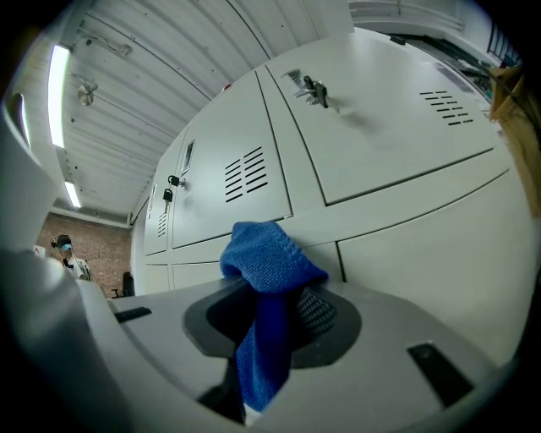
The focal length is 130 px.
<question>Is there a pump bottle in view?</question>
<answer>No</answer>
<question>Give a pixel on the blue cloth, and its distance along the optical axis in inches.</question>
<answer>(265, 262), 3.3 in</answer>
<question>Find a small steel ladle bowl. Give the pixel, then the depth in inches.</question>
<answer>Can't see any small steel ladle bowl</answer>
